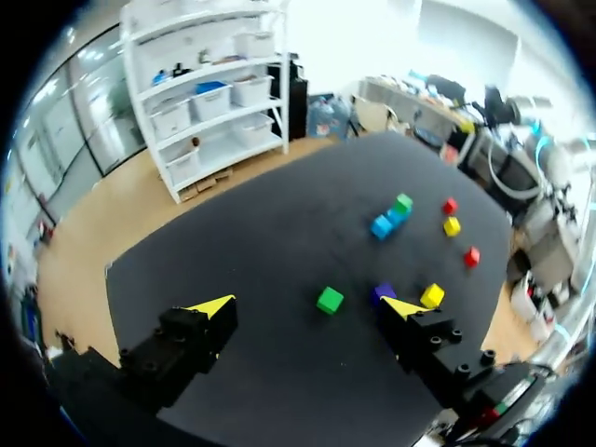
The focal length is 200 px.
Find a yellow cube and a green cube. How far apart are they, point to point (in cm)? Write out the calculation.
Yellow cube: at (433, 295), depth ≈ 28.1 cm
Green cube: at (330, 300), depth ≈ 28.4 cm
Gap in the image plane ≈ 19.0 cm
Depth gap = 28.4 − 28.1 = 0.3 cm
Straight-line distance = √(gap in the image plane² + depth gap²) = √(19.0² + 0.3²) = 19.0 cm
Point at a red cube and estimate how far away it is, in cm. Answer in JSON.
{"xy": [450, 207], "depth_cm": 43.2}
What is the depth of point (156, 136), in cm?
98.9
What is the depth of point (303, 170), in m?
0.512
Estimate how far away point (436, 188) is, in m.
0.515
